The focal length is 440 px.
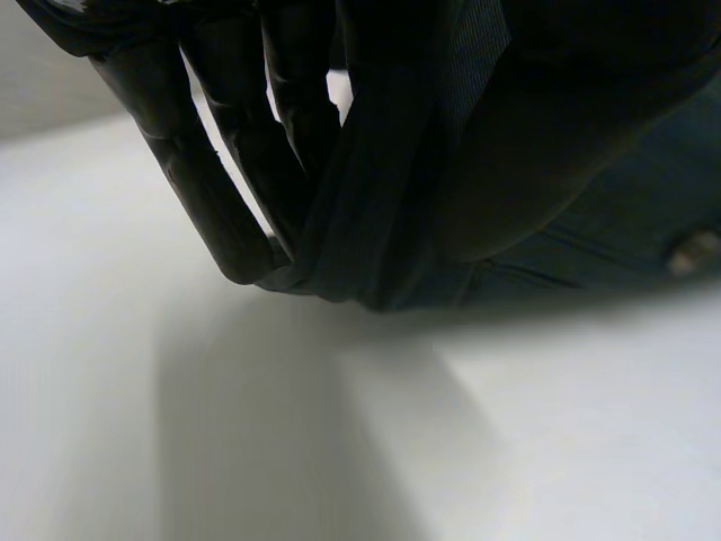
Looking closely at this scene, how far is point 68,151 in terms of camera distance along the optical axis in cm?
46.5

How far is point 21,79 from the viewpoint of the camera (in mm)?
486

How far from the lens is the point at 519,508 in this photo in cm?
21.1

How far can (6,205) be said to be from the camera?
15.15 inches

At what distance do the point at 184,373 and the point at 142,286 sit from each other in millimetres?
80

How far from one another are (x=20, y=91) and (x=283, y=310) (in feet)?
1.472

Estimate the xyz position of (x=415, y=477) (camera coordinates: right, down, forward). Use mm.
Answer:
(27, 102, 220)

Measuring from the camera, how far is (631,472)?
224mm

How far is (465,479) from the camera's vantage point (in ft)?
0.722

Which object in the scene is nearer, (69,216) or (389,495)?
(389,495)

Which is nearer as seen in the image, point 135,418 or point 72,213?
point 135,418

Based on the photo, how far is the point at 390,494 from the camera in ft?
0.704

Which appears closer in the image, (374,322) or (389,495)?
(389,495)

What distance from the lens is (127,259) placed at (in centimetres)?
32.0

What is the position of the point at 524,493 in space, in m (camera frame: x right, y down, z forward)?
(0.080, 0.108, 0.216)

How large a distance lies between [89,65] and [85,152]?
0.407 feet

